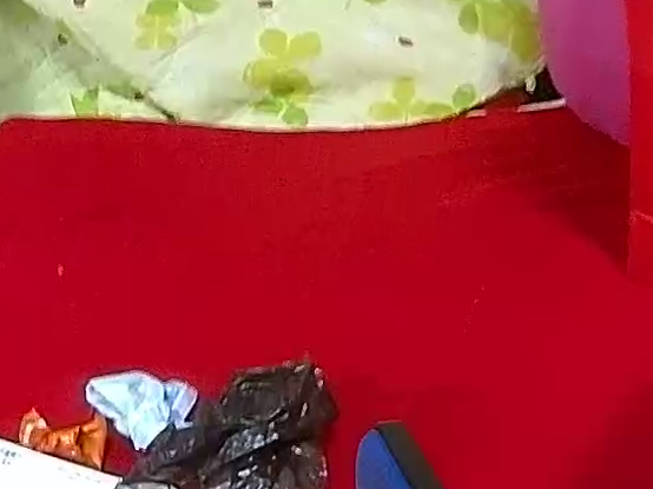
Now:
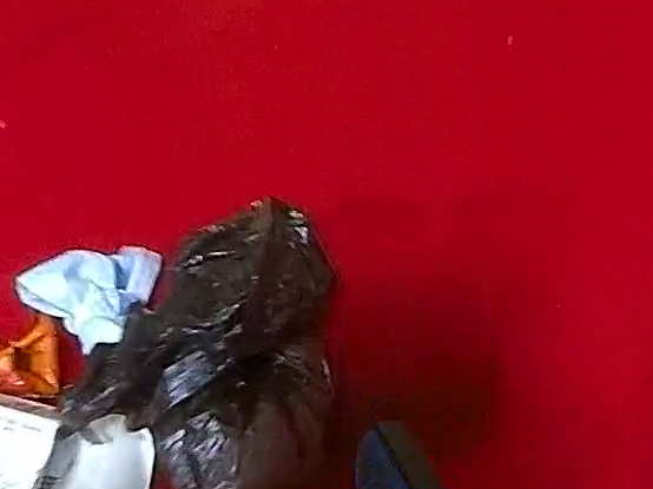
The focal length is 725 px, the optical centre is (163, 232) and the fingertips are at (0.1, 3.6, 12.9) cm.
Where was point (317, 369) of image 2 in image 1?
[322, 462]
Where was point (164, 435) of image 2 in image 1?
[217, 482]
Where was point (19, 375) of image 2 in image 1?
[74, 450]
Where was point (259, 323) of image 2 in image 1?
[295, 419]
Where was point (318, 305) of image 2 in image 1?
[327, 427]
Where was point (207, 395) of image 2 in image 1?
[255, 457]
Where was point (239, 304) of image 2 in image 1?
[284, 407]
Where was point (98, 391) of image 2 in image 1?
[172, 450]
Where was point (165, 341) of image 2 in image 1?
[225, 424]
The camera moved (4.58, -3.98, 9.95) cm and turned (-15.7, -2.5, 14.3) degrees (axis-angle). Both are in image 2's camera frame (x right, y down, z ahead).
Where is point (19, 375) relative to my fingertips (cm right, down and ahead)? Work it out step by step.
Match in image 1: (74, 450)
Lens distortion: small
Corrected for the turn = (74, 450) rotated by (15.7, 2.5, -14.3) degrees = (139, 257)
Shift in x = 139 - 19 = 120 px
Pixels from centre = 139 - 163 = -24 px
Depth = (focal length * move right - pixels from centre * move ahead) / shift = (725 * 4.58 - (-24) * 9.95) / 120 = (3320.5 - (-238.8)) / 120 = 3559.3 / 120 = 29.7 cm
Right of the camera: about -6.0 cm
Down from the camera: about 6.0 cm
From the fingertips = (right, down, depth) - fingertips = (-6.0, 6.0, 29.7) - (0.1, 3.6, 12.9) = (-6.1, 2.4, 16.8) cm
Between the fingers? no
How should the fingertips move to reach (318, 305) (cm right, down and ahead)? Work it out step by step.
Match in image 1: (327, 427)
Lens distortion: small
Corrected for the turn = (327, 427) rotated by (15.7, 2.5, -14.3) degrees = (374, 178)
Shift in y = 178 - 305 = -127 px
Pixels from centre = 178 - 232 = -54 px
Depth = (focal length * move down - pixels from centre * move ahead) / shift = (725 * (-3.98) - (-54) * 9.95) / (-127) = (-2885.5 - (-537.3)) / (-127) = -2348.2 / (-127) = 18.5 cm
Right of the camera = (x - centre x) * depth / focal length = (318 - 163) * 18.5 / 725 = 4.0 cm
Down from the camera = (y - centre y) * depth / focal length = (305 - 232) * 18.5 / 725 = 1.9 cm
From the fingertips = (right, down, depth) - fingertips = (4.0, 1.9, 18.5) - (0.1, 3.6, 12.9) = (3.9, -1.7, 5.6) cm
Between the fingers? no
